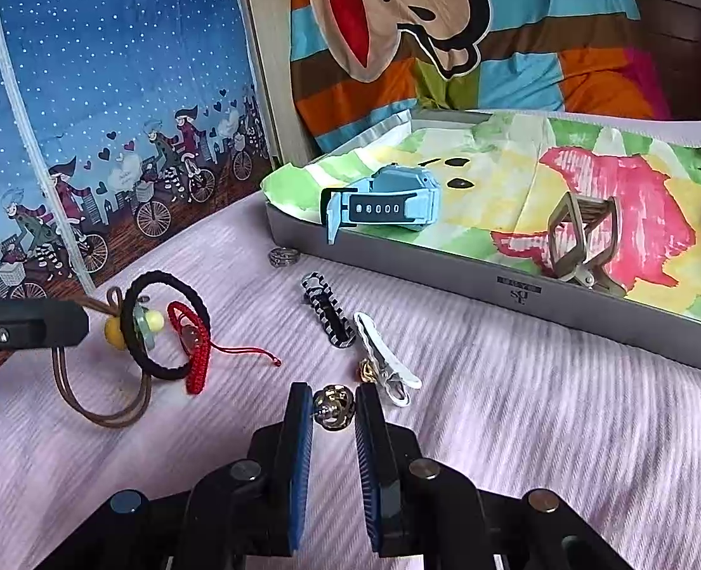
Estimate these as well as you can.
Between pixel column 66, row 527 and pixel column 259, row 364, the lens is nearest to pixel column 66, row 527.
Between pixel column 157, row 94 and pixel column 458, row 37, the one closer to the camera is pixel column 157, row 94.
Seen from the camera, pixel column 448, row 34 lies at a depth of 1140 millimetres.
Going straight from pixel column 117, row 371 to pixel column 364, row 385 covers 149 millimetres.
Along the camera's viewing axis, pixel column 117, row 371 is 184 millimetres out.
